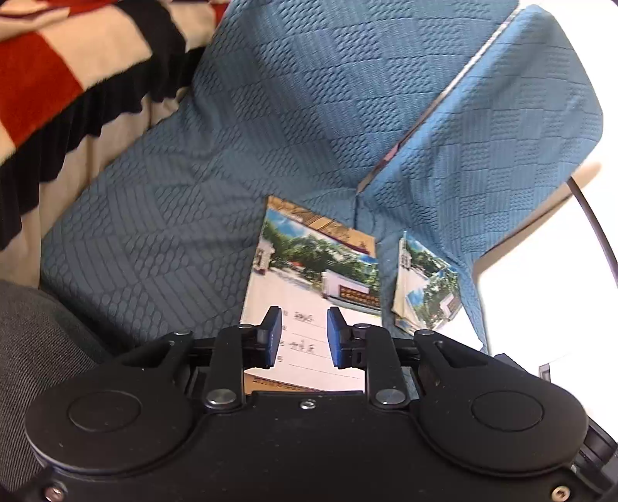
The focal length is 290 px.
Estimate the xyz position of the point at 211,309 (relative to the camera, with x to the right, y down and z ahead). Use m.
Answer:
(-0.099, 0.069, 0.287)

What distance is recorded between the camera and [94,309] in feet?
0.706

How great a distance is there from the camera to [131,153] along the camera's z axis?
322 millimetres

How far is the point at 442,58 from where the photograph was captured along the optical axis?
33.8 cm

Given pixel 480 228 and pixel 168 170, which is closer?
pixel 168 170

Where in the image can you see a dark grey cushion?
(31, 340)

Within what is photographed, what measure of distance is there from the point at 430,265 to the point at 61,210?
0.610m

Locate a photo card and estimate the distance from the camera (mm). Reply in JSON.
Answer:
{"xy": [430, 283], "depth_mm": 503}

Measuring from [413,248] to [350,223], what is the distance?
0.150 meters

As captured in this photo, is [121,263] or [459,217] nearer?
[121,263]

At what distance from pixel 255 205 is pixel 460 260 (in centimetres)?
50.2

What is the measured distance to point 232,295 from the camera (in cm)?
30.8

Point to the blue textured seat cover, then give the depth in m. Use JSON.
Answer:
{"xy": [270, 116], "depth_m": 0.447}

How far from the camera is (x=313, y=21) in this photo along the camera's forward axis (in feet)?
1.105

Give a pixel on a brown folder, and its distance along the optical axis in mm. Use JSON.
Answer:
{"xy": [328, 224], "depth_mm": 440}

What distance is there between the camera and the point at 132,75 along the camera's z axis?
25.0cm

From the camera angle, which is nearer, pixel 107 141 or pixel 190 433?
pixel 190 433

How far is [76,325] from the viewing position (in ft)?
0.621

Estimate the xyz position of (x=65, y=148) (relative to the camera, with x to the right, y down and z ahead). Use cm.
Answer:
(-23.8, -9.4, 20.0)

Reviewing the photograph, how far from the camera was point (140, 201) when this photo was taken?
0.299 meters

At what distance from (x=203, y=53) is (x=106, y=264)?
0.356 metres
